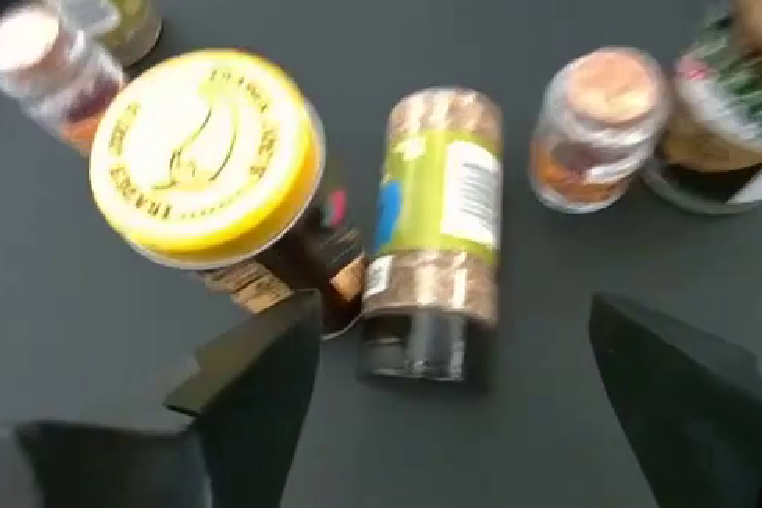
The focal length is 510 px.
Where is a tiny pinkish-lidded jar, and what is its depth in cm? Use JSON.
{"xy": [601, 136], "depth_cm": 16.9}
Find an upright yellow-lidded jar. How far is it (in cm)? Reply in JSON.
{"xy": [206, 152], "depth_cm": 11.1}
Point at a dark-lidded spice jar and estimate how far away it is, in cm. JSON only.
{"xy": [430, 250], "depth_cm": 16.7}
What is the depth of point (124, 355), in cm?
20.8
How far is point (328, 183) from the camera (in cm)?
13.4
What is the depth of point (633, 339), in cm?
8.8
